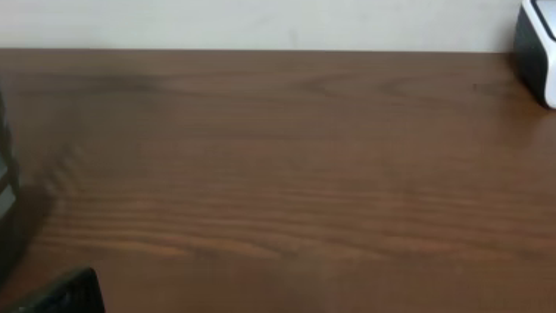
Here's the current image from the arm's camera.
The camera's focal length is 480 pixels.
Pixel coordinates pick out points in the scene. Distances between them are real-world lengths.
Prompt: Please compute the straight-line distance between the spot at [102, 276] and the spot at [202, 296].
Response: 7.1 centimeters

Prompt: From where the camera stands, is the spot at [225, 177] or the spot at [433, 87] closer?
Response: the spot at [225, 177]

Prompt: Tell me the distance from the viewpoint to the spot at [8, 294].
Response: 32.6 centimeters

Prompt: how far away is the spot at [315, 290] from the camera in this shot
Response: 30.7 centimeters

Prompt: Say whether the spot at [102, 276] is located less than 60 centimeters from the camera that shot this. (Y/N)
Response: Y

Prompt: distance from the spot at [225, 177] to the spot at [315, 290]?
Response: 14.0 centimeters

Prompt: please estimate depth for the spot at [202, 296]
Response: 31.1 centimeters

